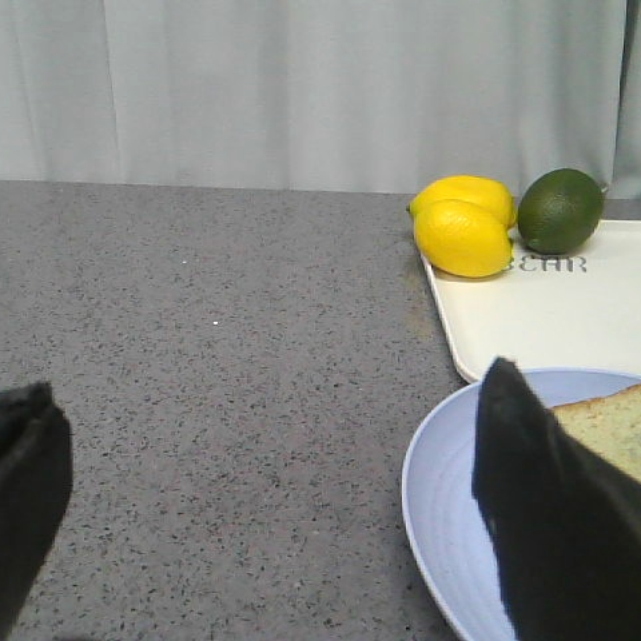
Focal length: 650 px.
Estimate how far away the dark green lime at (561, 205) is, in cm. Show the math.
Physical span ~ 7.8 cm
Edges: (539, 253), (579, 171)
Span in pixels = sqrt((579 - 539)**2 + (253 - 171)**2) = 91 px
Depth = focal length * physical span / span in pixels = 650 * 7.8 / 91 = 55.7 cm
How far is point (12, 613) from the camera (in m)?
0.091
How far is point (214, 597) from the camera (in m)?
0.289
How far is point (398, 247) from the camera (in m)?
0.596
